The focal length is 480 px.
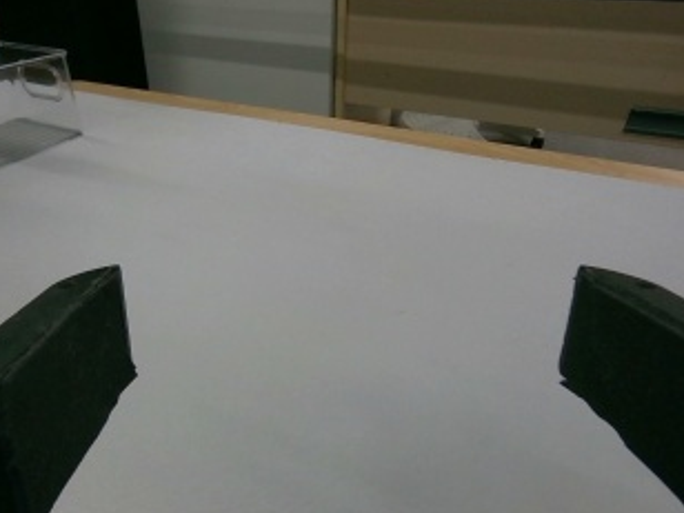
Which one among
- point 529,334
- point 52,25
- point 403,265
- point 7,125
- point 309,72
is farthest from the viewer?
point 309,72

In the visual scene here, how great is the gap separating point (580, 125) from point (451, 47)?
40.8 centimetres

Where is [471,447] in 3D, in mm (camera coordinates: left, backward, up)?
(-47, -182, -70)

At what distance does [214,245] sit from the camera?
28.6 centimetres

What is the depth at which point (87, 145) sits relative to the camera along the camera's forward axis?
408 mm

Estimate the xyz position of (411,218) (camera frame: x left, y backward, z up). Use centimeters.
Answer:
(-4.5, -32.2, 2.5)

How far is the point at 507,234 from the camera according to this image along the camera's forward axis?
31.0 cm

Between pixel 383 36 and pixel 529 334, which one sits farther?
pixel 383 36

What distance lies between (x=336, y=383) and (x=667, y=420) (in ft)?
0.456

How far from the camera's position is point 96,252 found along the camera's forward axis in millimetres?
274

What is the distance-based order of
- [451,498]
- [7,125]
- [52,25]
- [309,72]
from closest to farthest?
[451,498] → [7,125] → [52,25] → [309,72]

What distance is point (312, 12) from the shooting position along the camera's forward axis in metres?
1.421

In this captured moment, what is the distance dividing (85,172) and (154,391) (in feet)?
0.805

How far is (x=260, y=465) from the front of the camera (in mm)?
171

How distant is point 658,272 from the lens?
0.279m

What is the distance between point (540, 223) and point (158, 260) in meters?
0.239

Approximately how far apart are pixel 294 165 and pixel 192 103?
27.7cm

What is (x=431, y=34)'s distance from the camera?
136.3 centimetres

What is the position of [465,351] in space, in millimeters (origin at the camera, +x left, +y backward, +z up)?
(-55, -223, -43)

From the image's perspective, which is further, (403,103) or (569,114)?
(403,103)

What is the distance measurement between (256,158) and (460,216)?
17.2cm

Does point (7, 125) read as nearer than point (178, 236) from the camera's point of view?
No

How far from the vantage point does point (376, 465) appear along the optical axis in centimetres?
17.3
